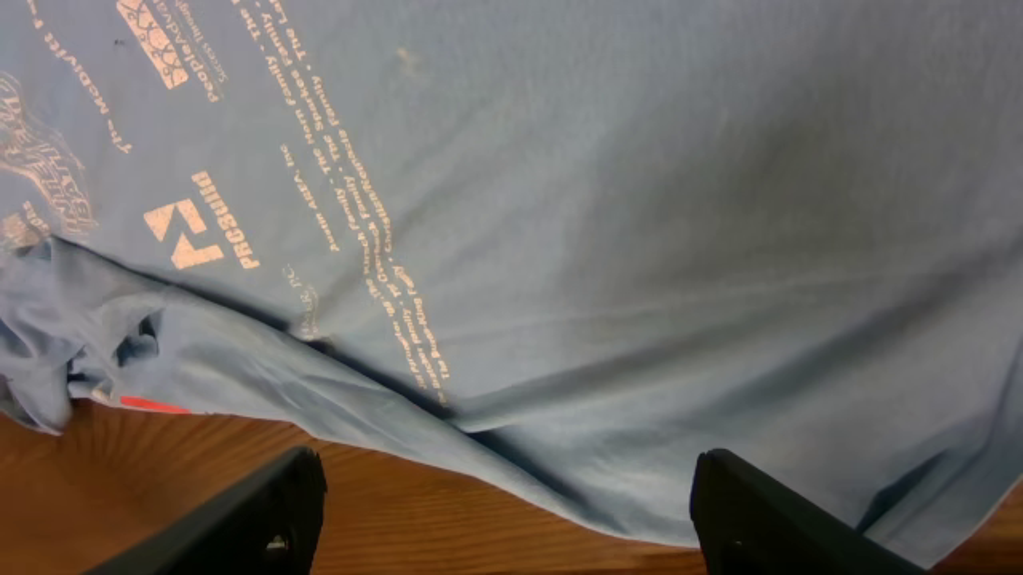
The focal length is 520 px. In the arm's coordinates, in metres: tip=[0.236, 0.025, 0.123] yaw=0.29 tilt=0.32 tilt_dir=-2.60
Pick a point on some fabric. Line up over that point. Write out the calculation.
Fabric: pixel (566, 240)
Going straight down, the gripper lands at: (613, 217)
Offset right in the picture ≈ -0.017 m
Offset up in the picture ≈ -0.013 m
Picture right, in the arm's axes = (cos(yaw), sin(yaw)) = (cos(0.29), sin(0.29)) = (0.958, 0.286)
Picture up, in the arm's axes = (-sin(yaw), cos(yaw)) = (-0.286, 0.958)
Move = offset right × picture right + offset up × picture up = -0.017 × (0.958, 0.286) + (-0.013) × (-0.286, 0.958) = (-0.013, -0.017) m
Target = tip + move = (0.236, 0.025) + (-0.013, -0.017) = (0.223, 0.008) m
Distance to move = √((-0.013)² + (-0.017)²) = 0.021 m
Lined up before moving (within 0.02 m)? 0.021 ≥ 0.02, so no
